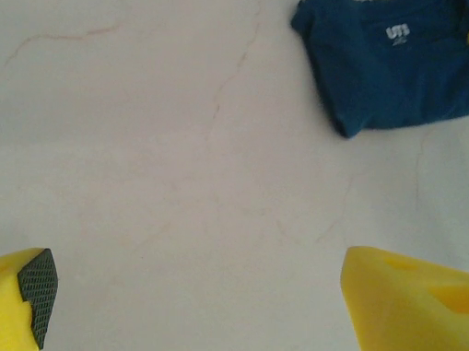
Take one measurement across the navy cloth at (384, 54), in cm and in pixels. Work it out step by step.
True span ≈ 16.6 cm
Opposite edges: (311, 62), (468, 45)
Span in the image = √((468 - 311)² + (62 - 45)²) = 158 px
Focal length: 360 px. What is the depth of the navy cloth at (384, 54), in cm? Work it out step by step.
Distance = focal length · true span / span in the image = 360 · 16.6 / 158 = 37.8 cm
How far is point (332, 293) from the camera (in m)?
0.316
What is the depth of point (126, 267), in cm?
24.4
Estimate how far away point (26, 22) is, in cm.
25.9
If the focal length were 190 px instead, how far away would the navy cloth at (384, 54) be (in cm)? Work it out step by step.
Distance = focal length · true span / span in the image = 190 · 16.6 / 158 = 20.0 cm
